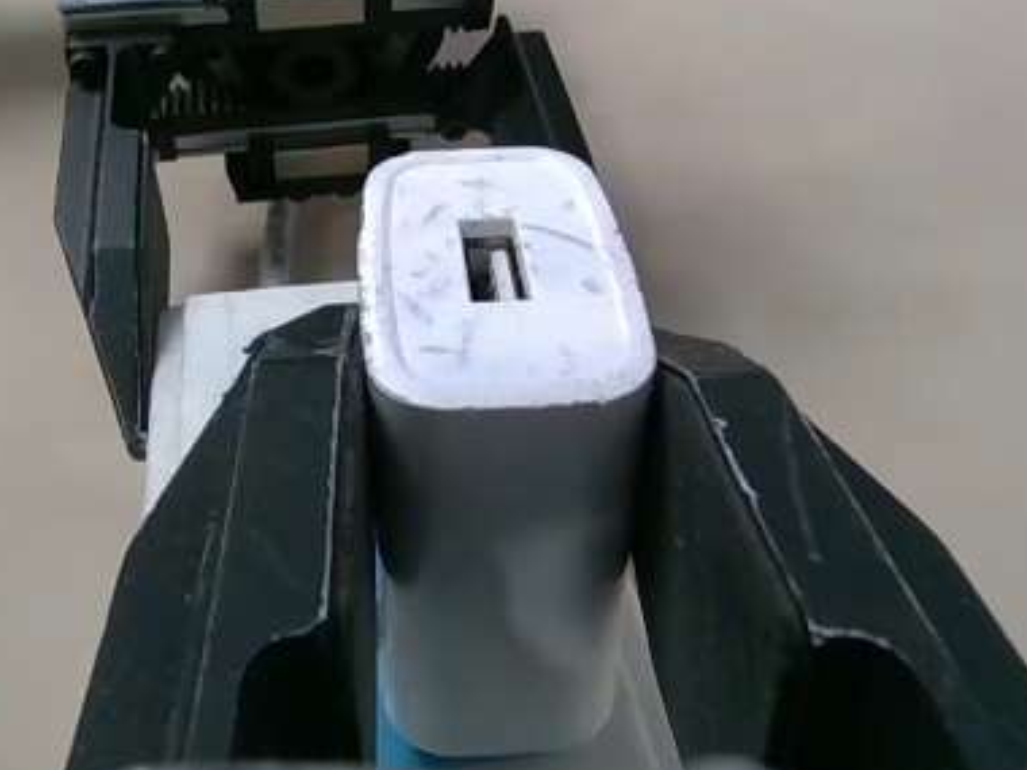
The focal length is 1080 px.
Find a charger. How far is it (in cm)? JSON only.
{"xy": [501, 387], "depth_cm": 7.7}
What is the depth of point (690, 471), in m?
0.076
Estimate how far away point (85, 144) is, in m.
0.170
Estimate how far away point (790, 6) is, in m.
0.296
